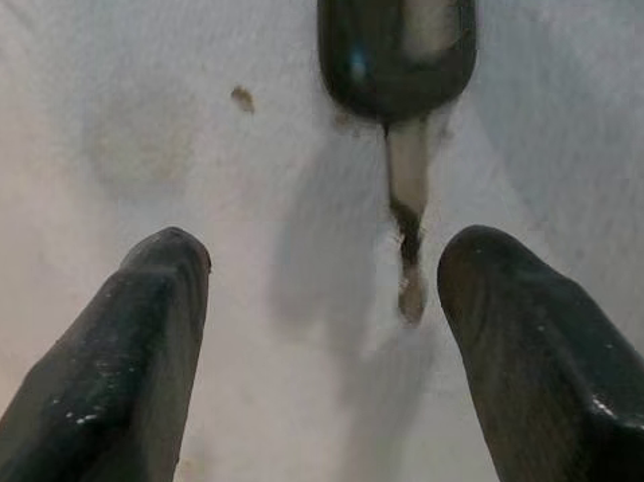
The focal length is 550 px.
### please estimate depth for pixel (53, 214)
I need it in meters. Number only.
0.231

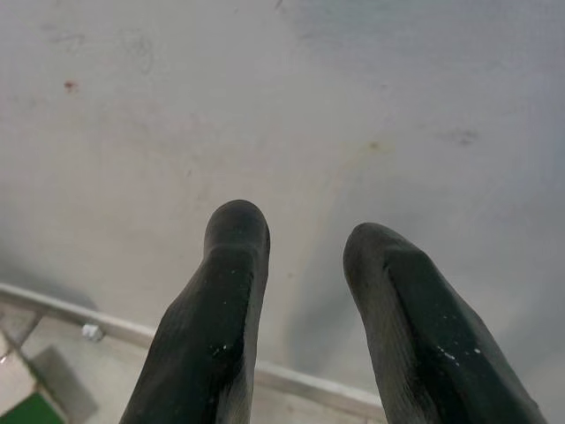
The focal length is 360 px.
### please estimate depth for pixel (359, 56)
I need it in meters. Number only.
0.293

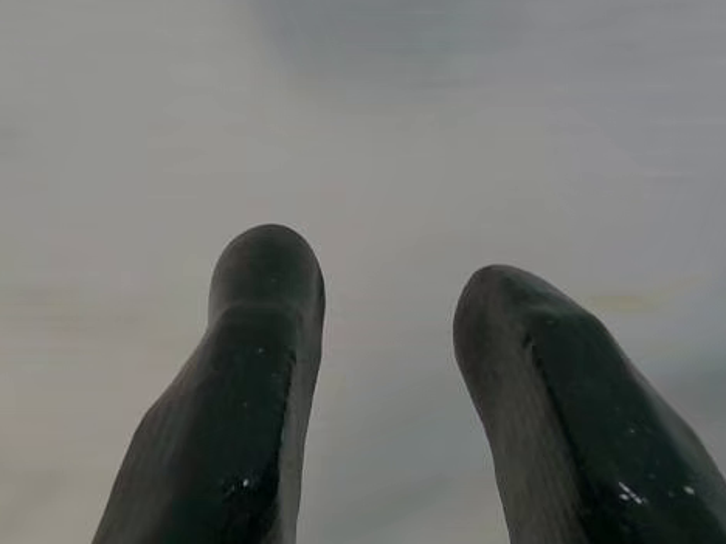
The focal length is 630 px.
### please estimate depth for pixel (405, 31)
I need it in meters. Number only.
0.190

